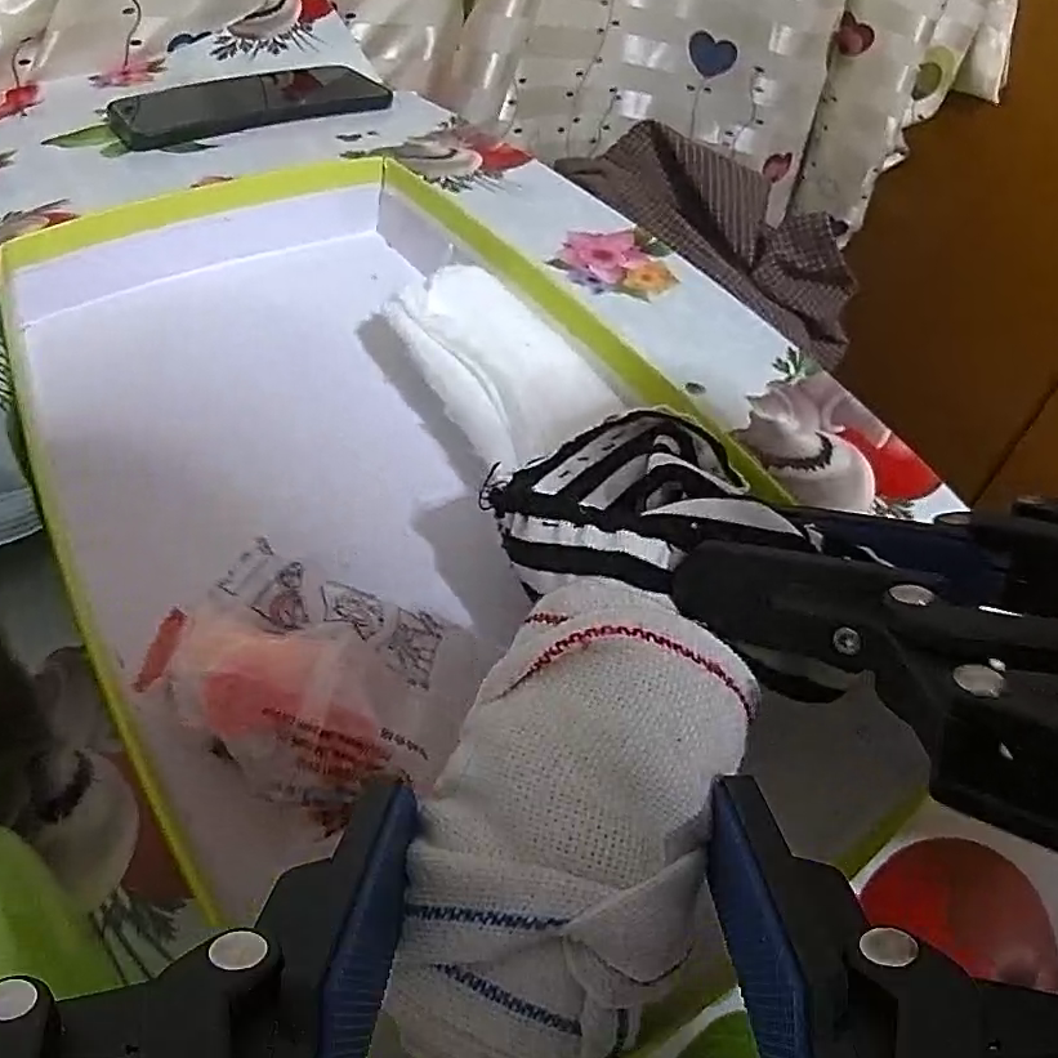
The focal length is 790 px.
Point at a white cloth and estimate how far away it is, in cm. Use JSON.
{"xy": [554, 861], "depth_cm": 10.1}
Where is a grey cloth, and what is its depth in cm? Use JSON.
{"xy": [697, 199], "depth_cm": 58.5}
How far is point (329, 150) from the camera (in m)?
0.348
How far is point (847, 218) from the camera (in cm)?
79.9
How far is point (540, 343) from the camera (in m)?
0.219
